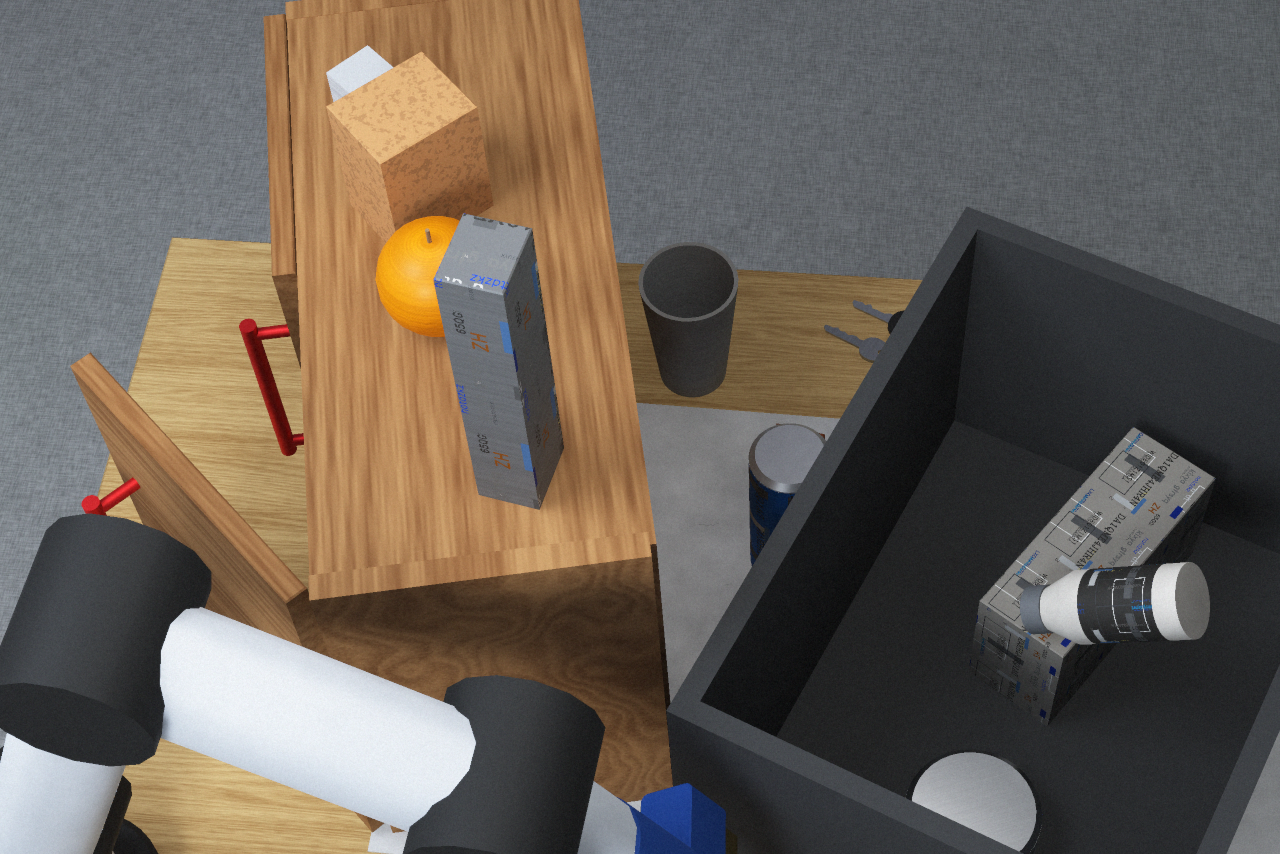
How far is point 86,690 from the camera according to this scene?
3.282 feet

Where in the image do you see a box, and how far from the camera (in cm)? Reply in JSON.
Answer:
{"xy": [1089, 532], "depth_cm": 140.6}

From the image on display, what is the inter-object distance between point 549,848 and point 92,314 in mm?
1593

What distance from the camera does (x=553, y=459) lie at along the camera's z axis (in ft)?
3.923

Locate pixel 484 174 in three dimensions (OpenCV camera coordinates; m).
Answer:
(-0.090, -0.147, 1.285)

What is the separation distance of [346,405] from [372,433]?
0.082 ft

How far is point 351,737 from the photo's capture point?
1.049m

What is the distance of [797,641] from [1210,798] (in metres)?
0.283

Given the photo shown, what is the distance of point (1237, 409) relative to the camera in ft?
4.600

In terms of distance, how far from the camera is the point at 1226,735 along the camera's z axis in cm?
142.8

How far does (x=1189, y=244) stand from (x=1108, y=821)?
1.212 meters

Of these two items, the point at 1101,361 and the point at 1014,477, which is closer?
the point at 1101,361

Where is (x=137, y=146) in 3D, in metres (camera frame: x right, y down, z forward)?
(-0.600, -0.335, 2.637)

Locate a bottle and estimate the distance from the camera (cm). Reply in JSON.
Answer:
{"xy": [1121, 604], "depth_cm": 129.9}

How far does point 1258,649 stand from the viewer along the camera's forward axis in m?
1.461

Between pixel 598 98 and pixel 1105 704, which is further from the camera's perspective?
pixel 598 98

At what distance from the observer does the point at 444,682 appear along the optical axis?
49.68 inches

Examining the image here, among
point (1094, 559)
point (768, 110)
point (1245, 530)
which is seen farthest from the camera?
point (768, 110)

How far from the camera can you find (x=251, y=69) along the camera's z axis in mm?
2697
